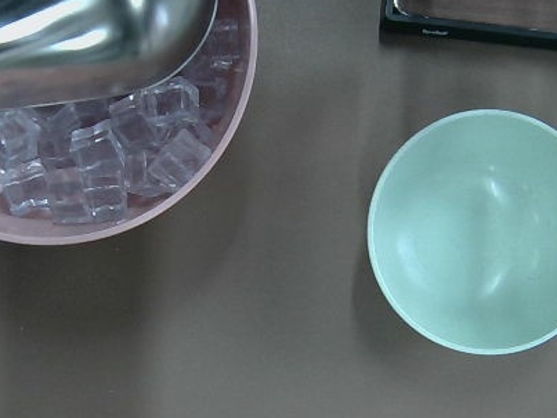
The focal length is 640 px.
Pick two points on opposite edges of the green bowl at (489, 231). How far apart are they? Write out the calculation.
Actual span ≈ 13.7 cm
Edge pixels: (488, 110), (488, 355)
Apparent span = 355 - 110 = 245 px
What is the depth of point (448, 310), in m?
0.393
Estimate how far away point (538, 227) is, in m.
0.392
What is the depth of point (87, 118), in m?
0.340
